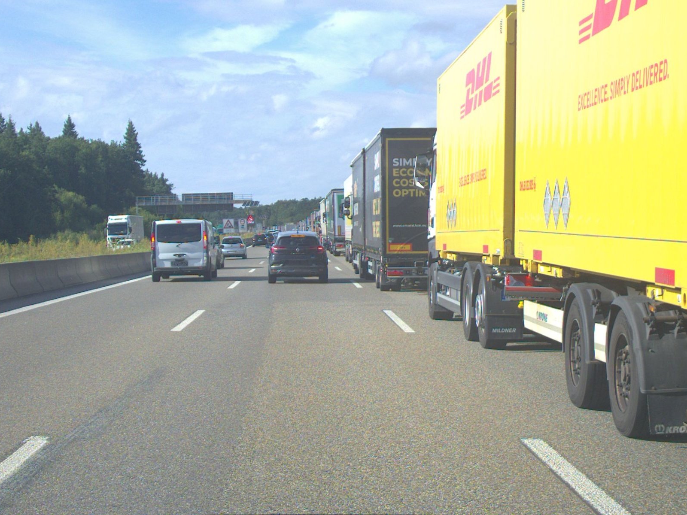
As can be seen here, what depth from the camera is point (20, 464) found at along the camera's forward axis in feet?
31.1

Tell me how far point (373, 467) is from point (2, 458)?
8.09ft

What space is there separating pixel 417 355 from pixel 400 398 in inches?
181

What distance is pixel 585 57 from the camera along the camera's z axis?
1270cm

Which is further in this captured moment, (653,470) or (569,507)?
(653,470)

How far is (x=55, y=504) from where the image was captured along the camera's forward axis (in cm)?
816

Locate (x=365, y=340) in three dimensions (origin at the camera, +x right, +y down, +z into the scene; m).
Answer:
(0.30, 1.13, 20.34)

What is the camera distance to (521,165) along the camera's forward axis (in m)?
16.6

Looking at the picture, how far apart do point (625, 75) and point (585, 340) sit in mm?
2774

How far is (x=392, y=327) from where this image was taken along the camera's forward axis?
76.2 feet

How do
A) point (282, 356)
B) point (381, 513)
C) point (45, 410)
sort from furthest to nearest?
point (282, 356) → point (45, 410) → point (381, 513)

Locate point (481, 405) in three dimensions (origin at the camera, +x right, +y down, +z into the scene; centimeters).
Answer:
(123, 130, 1306)

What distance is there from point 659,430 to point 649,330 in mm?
725

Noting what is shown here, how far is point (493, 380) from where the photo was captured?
1517 centimetres

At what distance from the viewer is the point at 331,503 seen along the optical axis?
8253 mm

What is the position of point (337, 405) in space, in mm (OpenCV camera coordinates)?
(-56, 1286, 12902)

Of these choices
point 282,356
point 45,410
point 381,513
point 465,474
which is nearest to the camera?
point 381,513

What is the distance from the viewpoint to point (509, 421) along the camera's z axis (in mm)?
11942

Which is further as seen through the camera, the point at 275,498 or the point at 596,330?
the point at 596,330

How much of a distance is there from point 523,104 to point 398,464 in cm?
767

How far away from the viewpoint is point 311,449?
33.7ft

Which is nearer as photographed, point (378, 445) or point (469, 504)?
point (469, 504)

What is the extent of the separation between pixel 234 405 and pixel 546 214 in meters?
3.86
